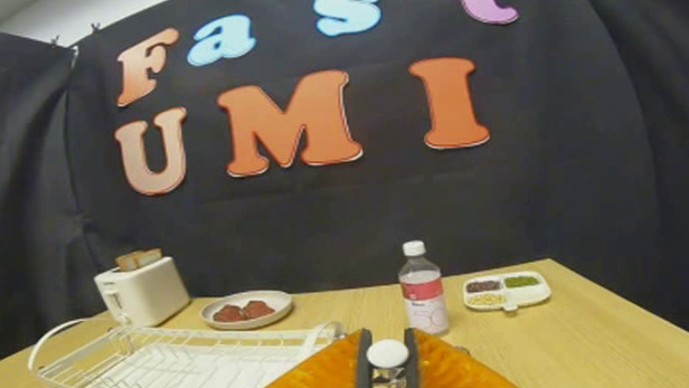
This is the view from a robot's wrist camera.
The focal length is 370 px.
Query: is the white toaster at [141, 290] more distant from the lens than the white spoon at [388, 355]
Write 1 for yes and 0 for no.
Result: 1
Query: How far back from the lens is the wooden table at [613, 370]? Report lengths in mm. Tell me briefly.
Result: 293 millimeters from the camera.
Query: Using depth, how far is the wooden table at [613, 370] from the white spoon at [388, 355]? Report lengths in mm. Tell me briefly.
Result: That's roughly 388 millimeters.
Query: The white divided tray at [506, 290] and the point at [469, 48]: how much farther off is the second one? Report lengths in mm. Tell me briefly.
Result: That's about 149 millimeters.
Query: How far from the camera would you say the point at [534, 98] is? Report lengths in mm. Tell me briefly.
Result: That's 737 millimeters.
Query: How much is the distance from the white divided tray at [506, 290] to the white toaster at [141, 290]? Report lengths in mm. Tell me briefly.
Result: Estimated: 705 millimeters.
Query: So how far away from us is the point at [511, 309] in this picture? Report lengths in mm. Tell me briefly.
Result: The depth is 526 millimeters.
